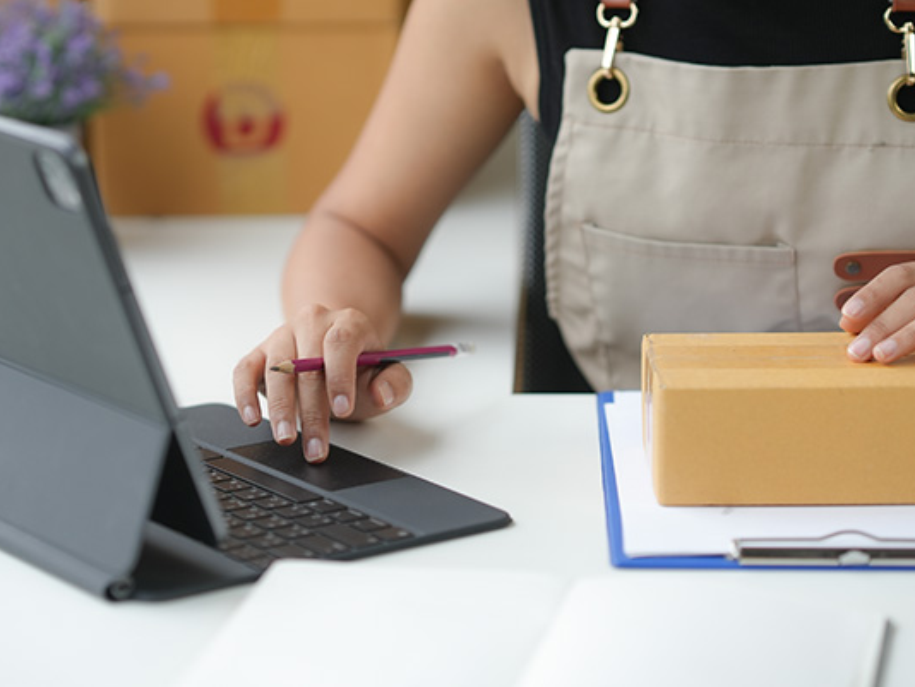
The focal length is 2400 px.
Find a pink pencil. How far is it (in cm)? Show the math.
Pixel: (376, 357)
Endpoints: (269, 369), (472, 348)
Size in pixels = √((472 - 269)² + (369 - 348)²) = 204 px
Real size ≈ 12.0 cm
Distance from the camera = focal length · real size / size in pixels = 2400 · 12.0 / 204 = 141.2 cm
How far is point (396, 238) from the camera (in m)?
1.70
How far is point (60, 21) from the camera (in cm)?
196.5
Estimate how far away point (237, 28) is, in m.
2.04
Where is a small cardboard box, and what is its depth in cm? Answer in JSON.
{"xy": [816, 422], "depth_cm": 123.8}
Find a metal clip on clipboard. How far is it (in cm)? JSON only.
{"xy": [852, 552], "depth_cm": 118.9}
